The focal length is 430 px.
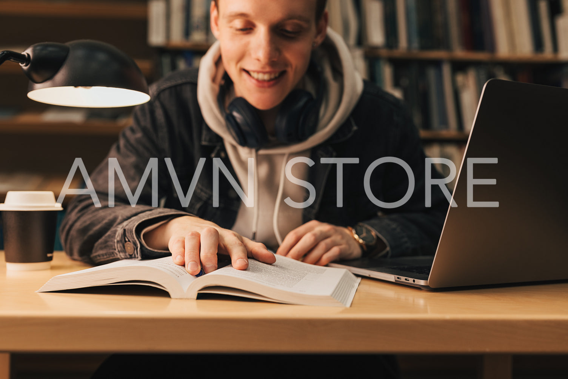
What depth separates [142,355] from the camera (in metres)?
0.71

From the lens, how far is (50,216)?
74 centimetres

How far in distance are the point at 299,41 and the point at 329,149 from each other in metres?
0.32

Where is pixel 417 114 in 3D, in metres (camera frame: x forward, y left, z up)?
(2.16, -0.67, 0.37)

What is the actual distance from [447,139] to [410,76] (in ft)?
1.29

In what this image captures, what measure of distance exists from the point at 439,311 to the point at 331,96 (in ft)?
2.73

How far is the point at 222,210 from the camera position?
3.85 ft

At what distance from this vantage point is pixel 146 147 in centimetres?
114

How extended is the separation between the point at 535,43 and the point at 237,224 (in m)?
1.94

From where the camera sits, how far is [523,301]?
1.78ft

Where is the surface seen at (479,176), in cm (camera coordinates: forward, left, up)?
(51, -23, 2)

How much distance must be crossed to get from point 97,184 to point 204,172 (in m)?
0.29

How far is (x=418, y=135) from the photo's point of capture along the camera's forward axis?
1.32 meters

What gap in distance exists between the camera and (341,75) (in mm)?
1258

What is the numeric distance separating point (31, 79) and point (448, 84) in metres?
2.01

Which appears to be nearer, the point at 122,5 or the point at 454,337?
the point at 454,337

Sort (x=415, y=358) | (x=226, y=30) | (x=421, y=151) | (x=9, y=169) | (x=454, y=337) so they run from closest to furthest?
(x=454, y=337), (x=226, y=30), (x=421, y=151), (x=415, y=358), (x=9, y=169)

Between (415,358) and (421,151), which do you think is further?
(415,358)

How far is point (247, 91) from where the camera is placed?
1.08 m

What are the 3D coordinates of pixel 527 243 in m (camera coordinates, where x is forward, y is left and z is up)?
(0.60, -0.34, -0.08)

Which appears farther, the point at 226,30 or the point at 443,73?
the point at 443,73

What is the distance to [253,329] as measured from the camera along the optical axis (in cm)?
43

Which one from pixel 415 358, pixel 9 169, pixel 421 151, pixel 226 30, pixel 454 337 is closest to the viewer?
pixel 454 337
